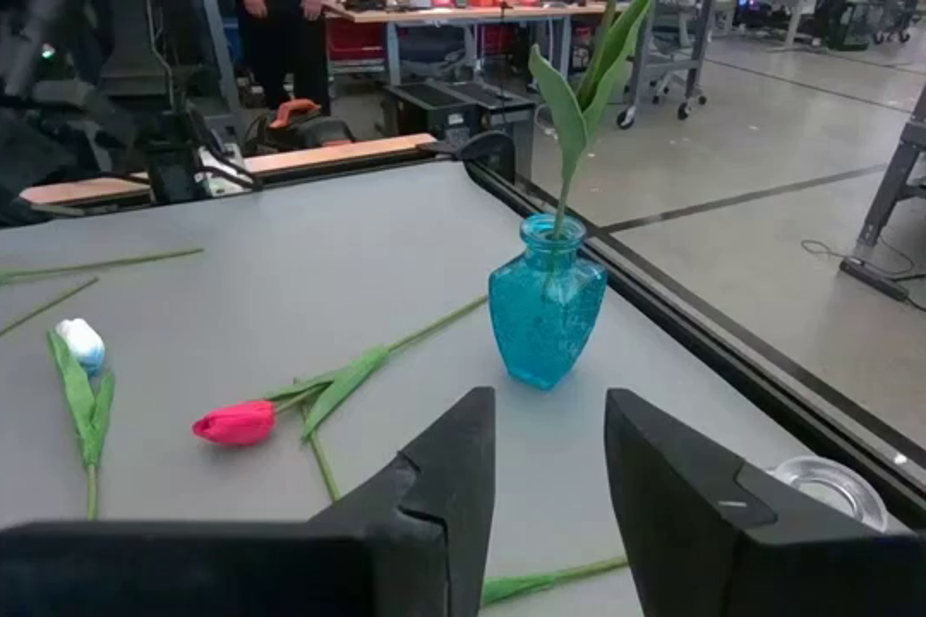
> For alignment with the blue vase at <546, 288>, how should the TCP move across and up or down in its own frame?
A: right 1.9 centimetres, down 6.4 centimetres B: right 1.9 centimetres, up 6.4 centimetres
A
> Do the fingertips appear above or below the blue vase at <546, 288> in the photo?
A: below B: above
A
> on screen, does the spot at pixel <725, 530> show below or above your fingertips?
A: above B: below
B
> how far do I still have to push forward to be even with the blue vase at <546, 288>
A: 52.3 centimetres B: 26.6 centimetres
B
